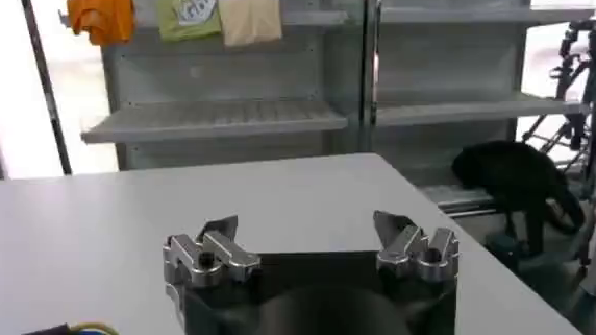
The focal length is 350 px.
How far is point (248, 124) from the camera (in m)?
1.199
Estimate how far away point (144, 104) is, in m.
1.482
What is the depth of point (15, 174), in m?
1.739
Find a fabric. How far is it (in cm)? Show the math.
Location: (100, 9)
Endpoints: (70, 21), (134, 15)
Size in pixels = √((134 − 70)² + (21 − 15)²) = 64 px
Real size ≈ 18.5 cm
Distance = focal length × real size / size in pixels = 350 × 18.5 / 64 = 101.2 cm
